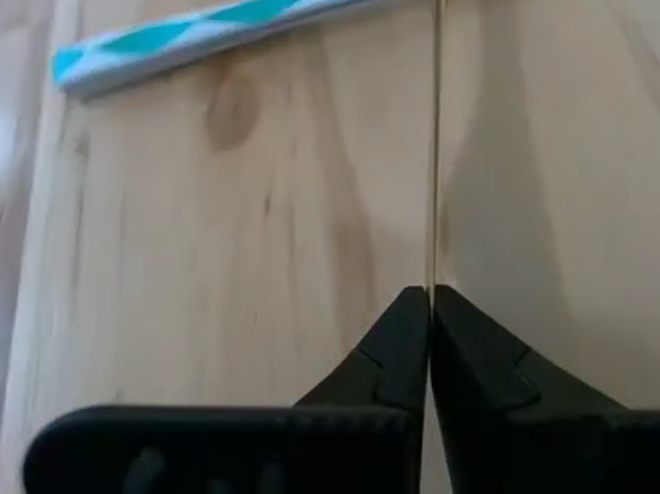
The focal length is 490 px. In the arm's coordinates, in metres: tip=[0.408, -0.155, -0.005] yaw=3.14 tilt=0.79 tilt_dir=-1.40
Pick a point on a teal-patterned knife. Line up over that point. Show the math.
Teal-patterned knife: pixel (262, 15)
Spot straight below the gripper: (432, 312)
Gap right in the picture ≈ -0.044 m
Gap up in the picture ≈ 0.087 m
Picture right, in the arm's axes = (cos(yaw), sin(yaw)) = (cos(3.14), sin(3.14)) = (-1.000, 0.002)
Picture up, in the arm's axes = (-sin(yaw), cos(yaw)) = (-0.002, -1.000)
Move = gap right * picture right + gap up * picture up = -0.044 * (-1.000, 0.002) + 0.087 * (-0.002, -1.000) = (0.044, -0.087) m
Target = tip + move = (0.408, -0.155) + (0.044, -0.087) = (0.452, -0.242) m
Length of the move = sqrt(0.044^2 + (-0.087)^2) = 0.097 m
Lined up before moving (within 0.02 m)? 0.097 >= 0.02, so no
